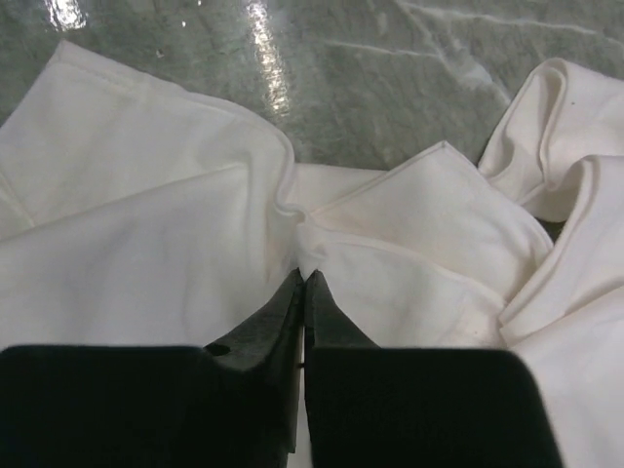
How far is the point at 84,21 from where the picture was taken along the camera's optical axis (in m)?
0.147

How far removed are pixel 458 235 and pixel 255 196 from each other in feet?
0.295

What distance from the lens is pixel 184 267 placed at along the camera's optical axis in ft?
0.525

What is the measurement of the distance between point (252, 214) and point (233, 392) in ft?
0.397

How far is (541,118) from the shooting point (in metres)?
0.204

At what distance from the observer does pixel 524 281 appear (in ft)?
0.587

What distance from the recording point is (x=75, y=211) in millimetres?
152

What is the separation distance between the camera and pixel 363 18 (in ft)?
0.566

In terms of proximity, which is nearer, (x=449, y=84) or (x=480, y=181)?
(x=480, y=181)

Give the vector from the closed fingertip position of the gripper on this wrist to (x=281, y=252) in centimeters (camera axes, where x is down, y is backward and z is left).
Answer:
(-1.0, -1.7, 1.1)

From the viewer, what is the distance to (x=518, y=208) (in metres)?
0.166

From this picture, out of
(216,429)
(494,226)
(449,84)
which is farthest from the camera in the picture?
(449,84)

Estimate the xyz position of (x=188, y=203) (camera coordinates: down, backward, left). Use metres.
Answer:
(-0.012, -0.156, 0.053)

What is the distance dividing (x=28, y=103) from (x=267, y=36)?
9.6cm

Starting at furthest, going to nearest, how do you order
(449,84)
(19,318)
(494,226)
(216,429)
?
(449,84) > (494,226) > (19,318) > (216,429)

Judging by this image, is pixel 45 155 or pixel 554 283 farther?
pixel 554 283

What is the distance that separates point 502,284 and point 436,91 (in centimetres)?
9.9

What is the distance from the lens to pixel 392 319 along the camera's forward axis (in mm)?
176

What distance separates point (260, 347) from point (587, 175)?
0.547 ft

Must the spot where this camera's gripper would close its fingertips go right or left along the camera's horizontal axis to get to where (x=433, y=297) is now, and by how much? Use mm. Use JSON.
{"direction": "right", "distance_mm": 57}

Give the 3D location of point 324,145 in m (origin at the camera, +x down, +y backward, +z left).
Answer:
(-0.041, -0.180, -0.002)

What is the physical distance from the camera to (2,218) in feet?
0.468

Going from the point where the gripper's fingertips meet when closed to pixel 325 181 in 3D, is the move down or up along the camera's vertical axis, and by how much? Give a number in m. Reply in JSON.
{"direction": "up", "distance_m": 0.041}

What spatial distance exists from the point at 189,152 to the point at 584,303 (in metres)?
0.200

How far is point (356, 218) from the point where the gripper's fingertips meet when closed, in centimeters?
3.9

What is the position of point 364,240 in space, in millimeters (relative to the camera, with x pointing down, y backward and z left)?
(4, -166, -19)

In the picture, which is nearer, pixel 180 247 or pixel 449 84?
pixel 180 247
